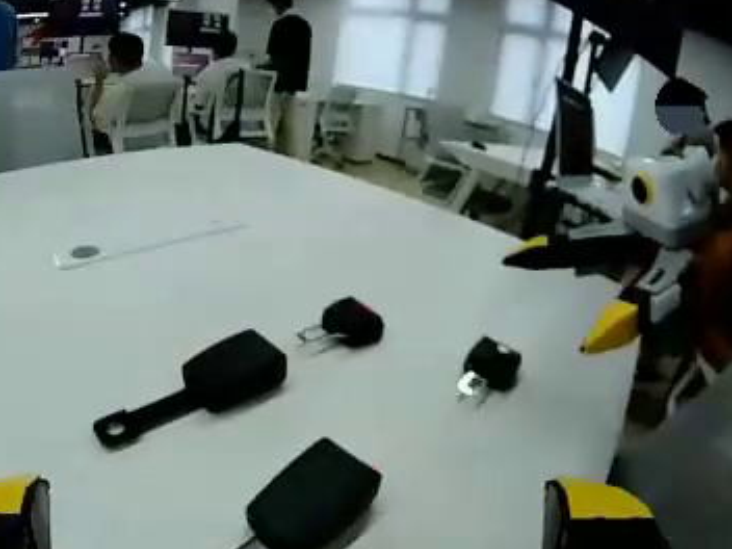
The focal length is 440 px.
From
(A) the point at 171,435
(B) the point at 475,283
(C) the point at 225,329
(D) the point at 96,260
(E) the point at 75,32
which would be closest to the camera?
(A) the point at 171,435

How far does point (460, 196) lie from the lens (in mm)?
2337

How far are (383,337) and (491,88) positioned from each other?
4520 mm

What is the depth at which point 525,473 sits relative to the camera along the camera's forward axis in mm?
294

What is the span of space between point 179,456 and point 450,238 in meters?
0.58

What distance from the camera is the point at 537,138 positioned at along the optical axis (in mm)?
4089

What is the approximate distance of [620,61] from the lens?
4.665 ft

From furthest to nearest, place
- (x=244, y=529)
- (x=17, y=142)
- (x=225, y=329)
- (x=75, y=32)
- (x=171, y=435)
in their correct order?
(x=75, y=32)
(x=17, y=142)
(x=225, y=329)
(x=171, y=435)
(x=244, y=529)

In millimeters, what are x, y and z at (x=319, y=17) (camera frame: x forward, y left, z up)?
(5301, 520, 3536)

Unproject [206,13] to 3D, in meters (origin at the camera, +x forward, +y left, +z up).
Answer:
(3.323, 1.364, 2.415)

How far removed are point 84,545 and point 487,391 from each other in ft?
1.11

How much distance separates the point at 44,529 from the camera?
7.0cm

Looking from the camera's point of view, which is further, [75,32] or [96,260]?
[75,32]

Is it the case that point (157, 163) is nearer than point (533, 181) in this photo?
Yes

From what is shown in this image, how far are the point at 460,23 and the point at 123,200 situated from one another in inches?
184.58

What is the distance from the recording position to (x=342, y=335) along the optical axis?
0.41 metres

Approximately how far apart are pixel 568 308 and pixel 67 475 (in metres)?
0.59

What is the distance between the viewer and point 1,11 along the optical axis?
1.53 meters

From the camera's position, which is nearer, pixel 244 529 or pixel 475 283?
pixel 244 529

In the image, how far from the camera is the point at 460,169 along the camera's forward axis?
2424mm

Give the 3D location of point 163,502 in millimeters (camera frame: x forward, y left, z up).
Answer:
(218, 116, -139)

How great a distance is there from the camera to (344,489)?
0.23 metres

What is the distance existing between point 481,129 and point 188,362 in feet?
14.39
